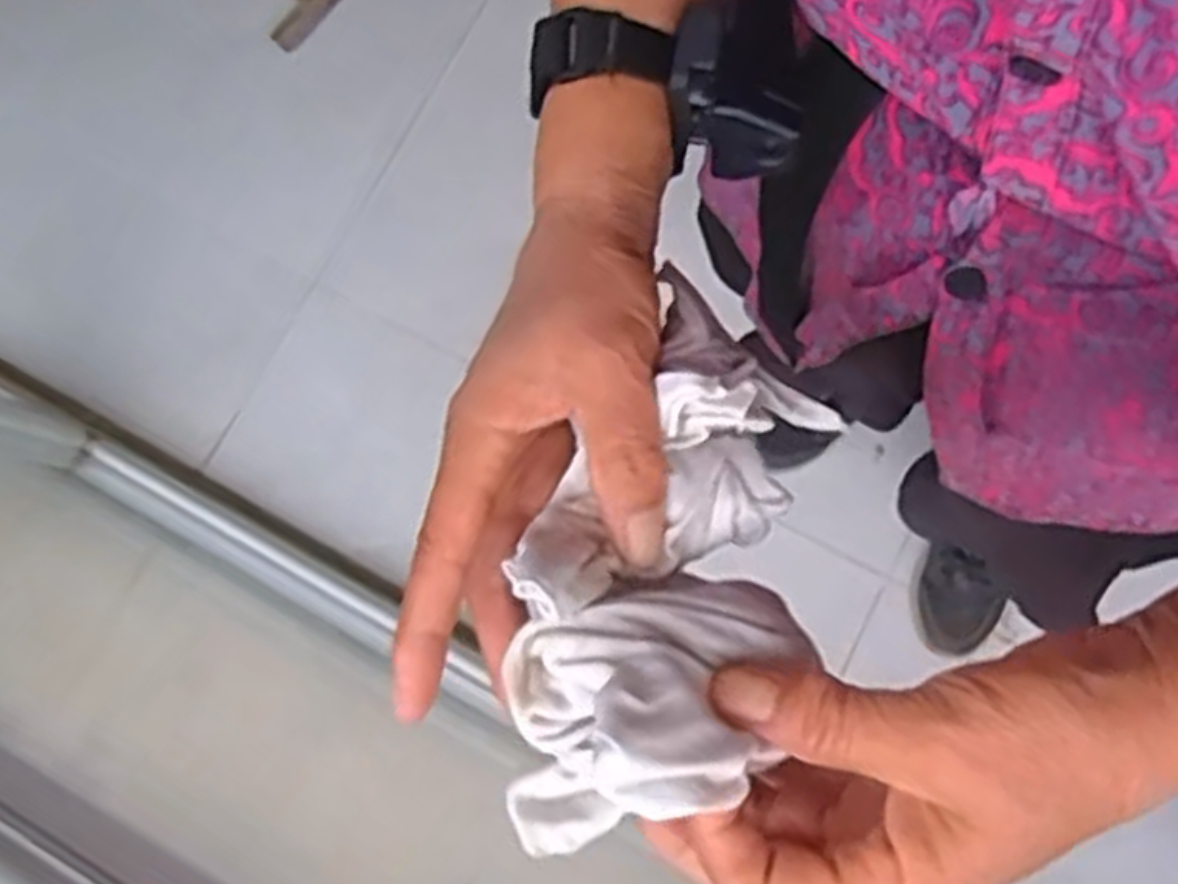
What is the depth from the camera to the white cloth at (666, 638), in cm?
33.4
